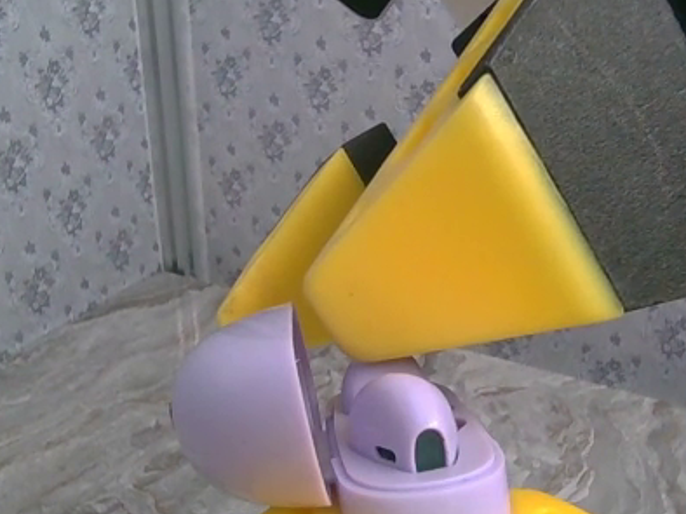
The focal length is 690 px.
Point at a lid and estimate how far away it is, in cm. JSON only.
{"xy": [248, 426], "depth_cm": 8.1}
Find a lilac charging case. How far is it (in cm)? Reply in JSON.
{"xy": [411, 469], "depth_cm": 8.4}
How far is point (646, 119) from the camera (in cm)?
9.1
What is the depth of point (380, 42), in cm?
68.5
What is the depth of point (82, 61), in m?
0.681
